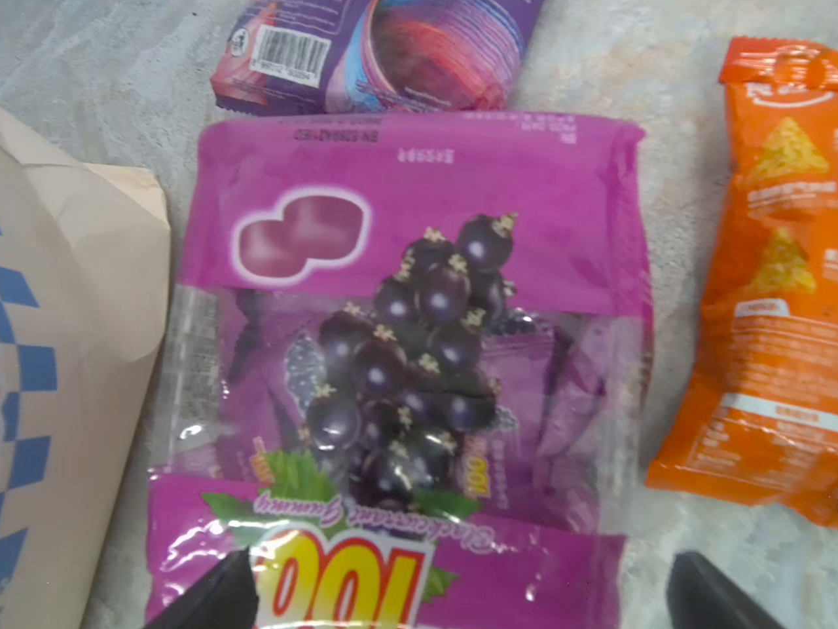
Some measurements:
Would pushing the orange packet near (821, 285) toward the gripper mean moving it rightward in the camera's view?

no

If the arm reached for the image centre instead of the orange packet near (821, 285), which way would it need to shift to reach the orange packet near (821, 285), right or left?

right

